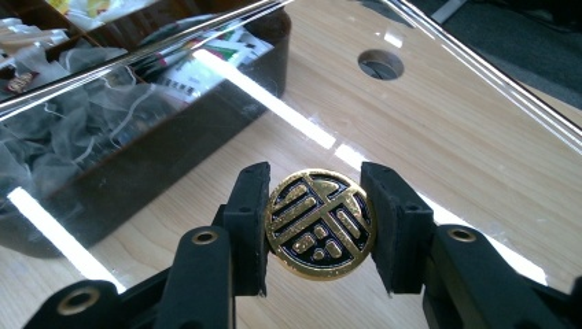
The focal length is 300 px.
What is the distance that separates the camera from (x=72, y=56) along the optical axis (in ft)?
0.686

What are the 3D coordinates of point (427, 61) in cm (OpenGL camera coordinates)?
(15.1, 11.4, -32.8)

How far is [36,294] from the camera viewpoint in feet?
0.591

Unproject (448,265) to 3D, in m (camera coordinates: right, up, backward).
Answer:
(0.032, -0.021, -0.060)

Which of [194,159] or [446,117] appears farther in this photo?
[446,117]

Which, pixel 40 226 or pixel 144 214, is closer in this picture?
pixel 40 226

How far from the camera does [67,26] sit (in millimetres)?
241

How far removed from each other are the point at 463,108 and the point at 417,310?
201 mm

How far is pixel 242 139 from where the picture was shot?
0.831 feet

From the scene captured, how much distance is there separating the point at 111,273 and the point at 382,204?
18.6 centimetres

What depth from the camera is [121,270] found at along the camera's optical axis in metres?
0.191

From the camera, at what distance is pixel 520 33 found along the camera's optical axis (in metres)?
1.519

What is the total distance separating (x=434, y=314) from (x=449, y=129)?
0.821 ft

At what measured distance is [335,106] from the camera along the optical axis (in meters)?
0.281

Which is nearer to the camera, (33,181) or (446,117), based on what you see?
(33,181)

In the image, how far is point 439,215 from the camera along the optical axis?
9.02 inches

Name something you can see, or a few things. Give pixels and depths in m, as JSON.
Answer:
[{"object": "box wall", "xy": [172, 140], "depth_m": 0.194}, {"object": "lid", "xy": [446, 117], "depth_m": 0.285}]

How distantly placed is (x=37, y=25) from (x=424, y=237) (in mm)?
395
